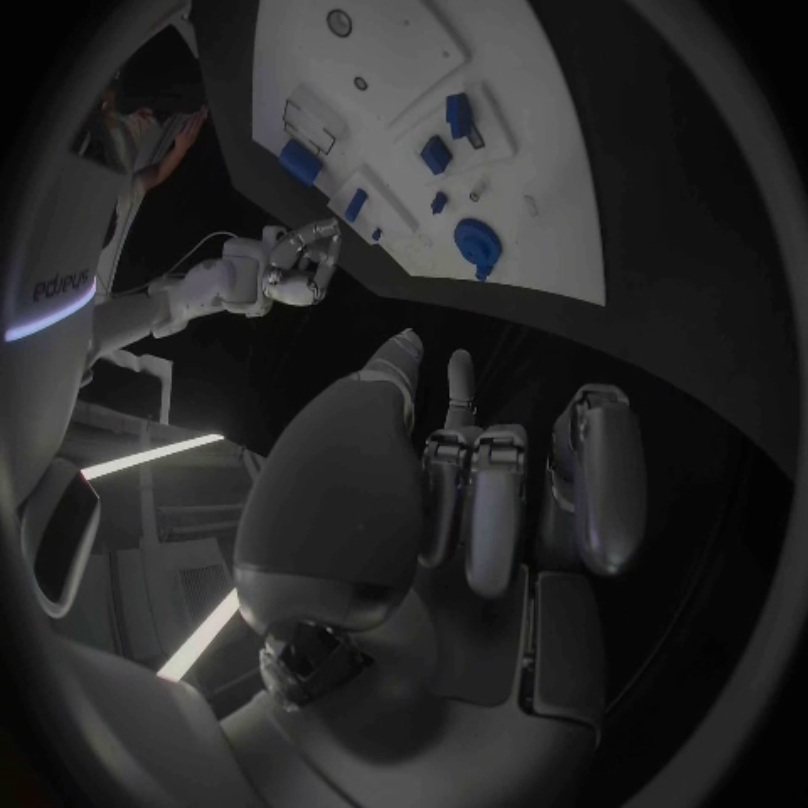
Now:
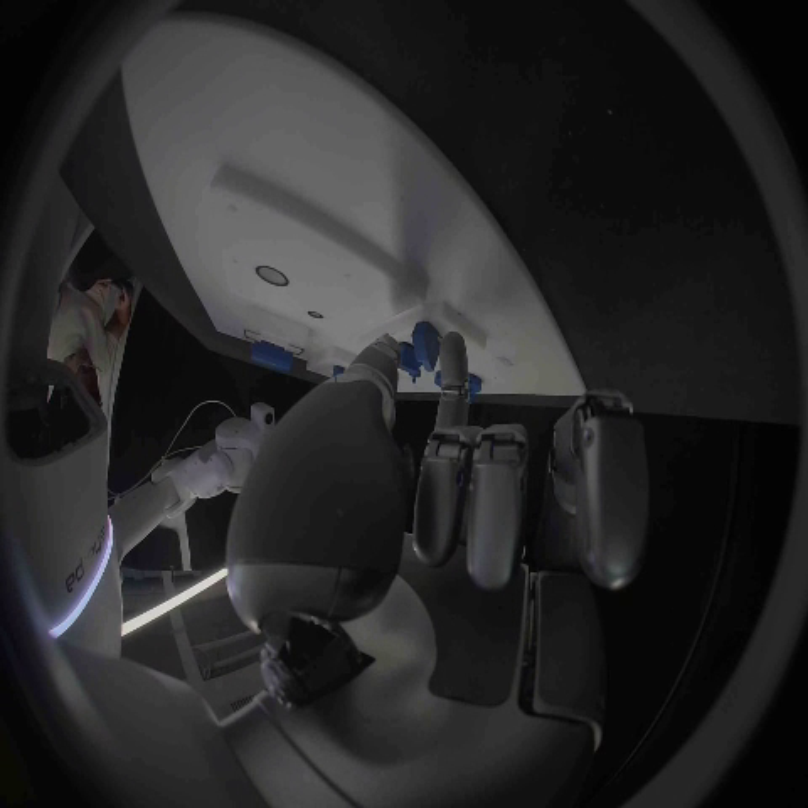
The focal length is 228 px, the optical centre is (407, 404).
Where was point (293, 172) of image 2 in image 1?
out of view
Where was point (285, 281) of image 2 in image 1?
[348, 29]
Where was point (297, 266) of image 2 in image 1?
[365, 12]
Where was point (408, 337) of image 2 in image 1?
[440, 128]
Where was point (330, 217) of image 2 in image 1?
out of view
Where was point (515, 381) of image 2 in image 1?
[534, 254]
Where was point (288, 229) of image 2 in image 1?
out of view
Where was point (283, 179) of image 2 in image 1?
out of view
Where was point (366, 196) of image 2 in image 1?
out of view
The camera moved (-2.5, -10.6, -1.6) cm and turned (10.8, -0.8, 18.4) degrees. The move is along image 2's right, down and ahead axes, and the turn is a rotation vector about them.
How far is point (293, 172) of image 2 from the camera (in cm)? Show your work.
Same point in image 1: out of view, so can't triangulate
Estimated depth ≈ 6.3 cm
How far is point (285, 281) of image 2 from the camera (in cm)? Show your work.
Same point in image 1: (348, 29)
Lens distortion: too large to triangulate
Estimated depth ≈ 12.3 cm
